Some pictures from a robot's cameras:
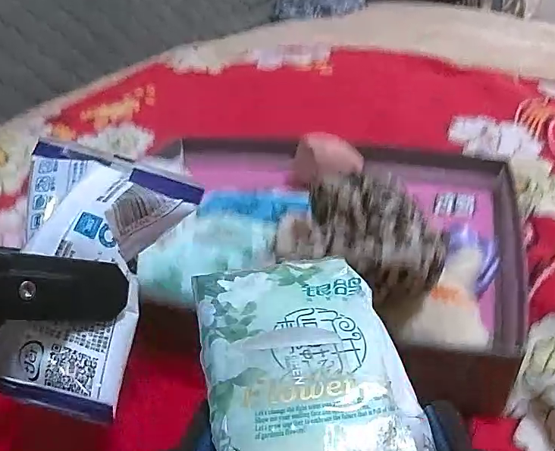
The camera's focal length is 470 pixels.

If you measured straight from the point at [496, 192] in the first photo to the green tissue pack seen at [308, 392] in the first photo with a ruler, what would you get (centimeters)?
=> approx. 29.5 centimeters
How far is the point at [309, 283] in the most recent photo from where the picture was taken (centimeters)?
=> approx. 13.0 centimeters
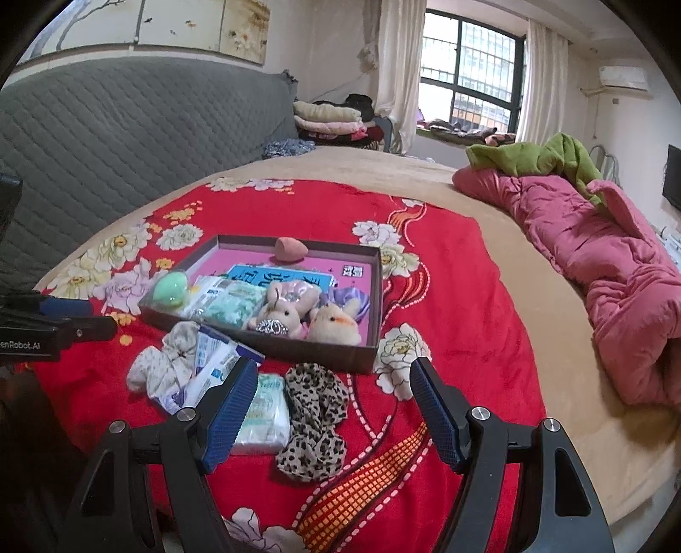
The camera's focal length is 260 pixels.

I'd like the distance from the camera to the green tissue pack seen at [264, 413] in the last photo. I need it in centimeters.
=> approx. 19.6 centimeters
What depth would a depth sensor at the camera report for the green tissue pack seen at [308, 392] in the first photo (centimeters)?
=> approx. 10.1 centimeters
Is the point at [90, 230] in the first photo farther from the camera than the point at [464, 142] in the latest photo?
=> no
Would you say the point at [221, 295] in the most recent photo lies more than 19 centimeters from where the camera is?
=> yes
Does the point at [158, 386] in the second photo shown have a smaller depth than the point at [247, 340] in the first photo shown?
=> no
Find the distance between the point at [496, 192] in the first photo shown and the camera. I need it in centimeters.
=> approx. 33.7 centimeters
